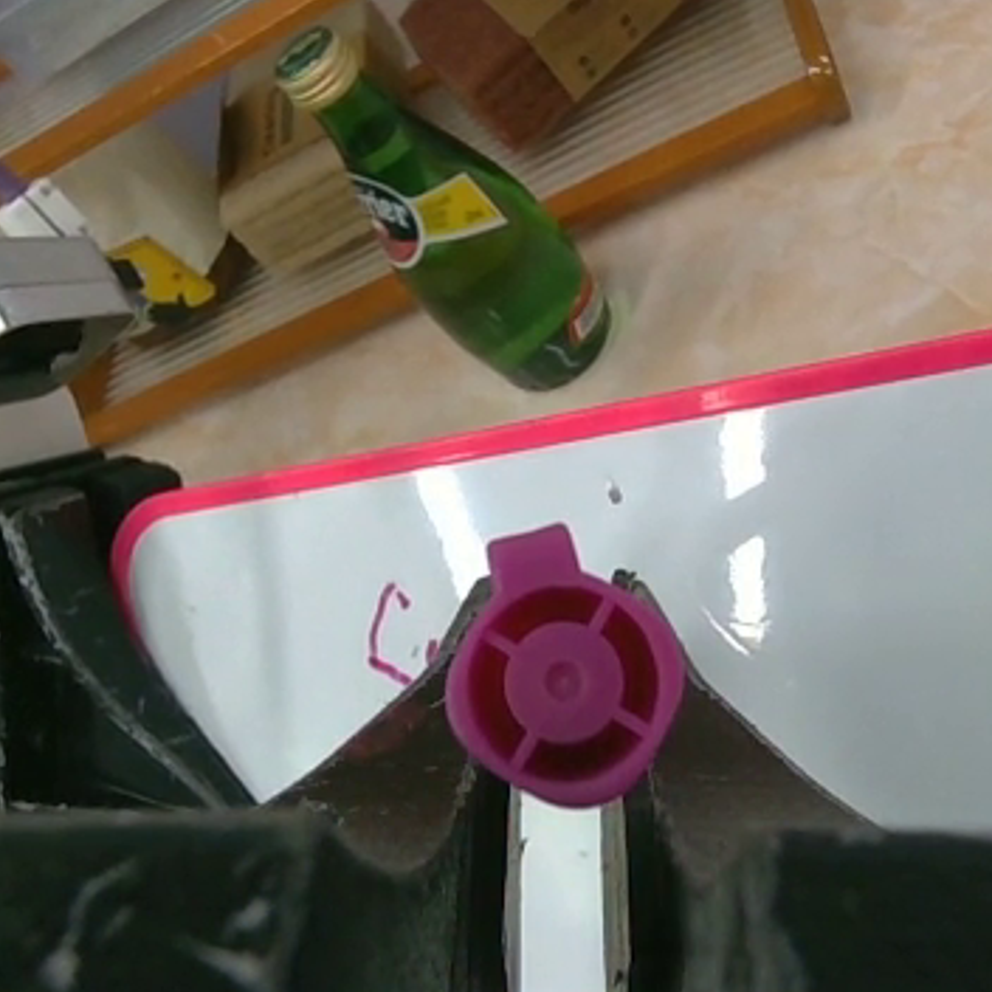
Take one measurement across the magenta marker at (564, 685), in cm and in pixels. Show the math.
True size ≈ 1.6 cm
Edges: (530, 794), (599, 579)
Apparent size = sqrt((599 - 530)^2 + (794 - 579)^2) = 226 px
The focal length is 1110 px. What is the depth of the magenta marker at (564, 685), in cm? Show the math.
Depth = focal length * true size / apparent size = 1110 * 1.6 / 226 = 7.9 cm
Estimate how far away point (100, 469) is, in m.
0.28
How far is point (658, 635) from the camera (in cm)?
8.0
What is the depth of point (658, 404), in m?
0.20
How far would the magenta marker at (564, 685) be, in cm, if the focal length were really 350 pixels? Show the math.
Depth = focal length * true size / apparent size = 350 * 1.6 / 226 = 2.5 cm
